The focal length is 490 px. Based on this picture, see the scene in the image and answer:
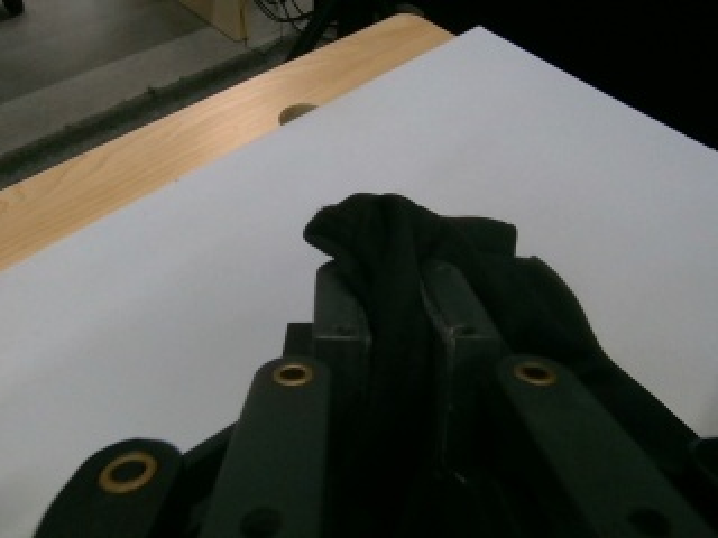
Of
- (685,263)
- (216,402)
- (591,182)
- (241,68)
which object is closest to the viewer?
(216,402)

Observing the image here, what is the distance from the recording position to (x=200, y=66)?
146.2 cm

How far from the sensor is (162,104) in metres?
1.34

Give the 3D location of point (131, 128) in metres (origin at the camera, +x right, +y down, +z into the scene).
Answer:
(-0.611, -0.376, 1.267)

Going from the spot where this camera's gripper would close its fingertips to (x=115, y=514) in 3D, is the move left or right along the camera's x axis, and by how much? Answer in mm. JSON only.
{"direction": "left", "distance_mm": 29}

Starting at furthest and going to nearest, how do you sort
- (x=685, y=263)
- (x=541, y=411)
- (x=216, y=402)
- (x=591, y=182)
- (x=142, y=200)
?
(x=591, y=182)
(x=685, y=263)
(x=142, y=200)
(x=216, y=402)
(x=541, y=411)

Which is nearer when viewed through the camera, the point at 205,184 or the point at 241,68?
the point at 205,184

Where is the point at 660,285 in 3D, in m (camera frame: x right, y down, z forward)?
(0.216, 0.012, 0.360)

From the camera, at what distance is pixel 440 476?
0.08 meters

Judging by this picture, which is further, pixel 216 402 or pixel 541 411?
pixel 216 402

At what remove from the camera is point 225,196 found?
36.2 cm

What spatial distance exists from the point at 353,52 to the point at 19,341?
1.406 ft

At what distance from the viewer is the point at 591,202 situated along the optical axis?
0.40m

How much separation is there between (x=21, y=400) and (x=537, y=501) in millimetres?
291

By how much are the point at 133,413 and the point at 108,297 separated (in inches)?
3.22

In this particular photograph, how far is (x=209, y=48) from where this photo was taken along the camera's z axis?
1524mm

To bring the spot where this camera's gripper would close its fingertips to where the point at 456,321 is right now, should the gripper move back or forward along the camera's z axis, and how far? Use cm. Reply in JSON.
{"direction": "back", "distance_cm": 3.1}

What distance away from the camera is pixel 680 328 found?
33.9cm

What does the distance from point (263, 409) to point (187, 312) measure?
0.26 metres

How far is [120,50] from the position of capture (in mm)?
1465

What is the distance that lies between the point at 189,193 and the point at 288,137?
0.327ft

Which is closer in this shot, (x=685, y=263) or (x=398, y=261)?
(x=398, y=261)

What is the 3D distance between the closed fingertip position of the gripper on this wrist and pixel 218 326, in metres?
0.21

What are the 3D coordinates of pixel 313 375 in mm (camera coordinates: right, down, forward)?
(-7, 16, 71)

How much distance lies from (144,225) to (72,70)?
136.8 cm

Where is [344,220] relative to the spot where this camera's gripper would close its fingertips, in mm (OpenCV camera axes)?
(-7, -19, 2)

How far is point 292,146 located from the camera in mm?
403
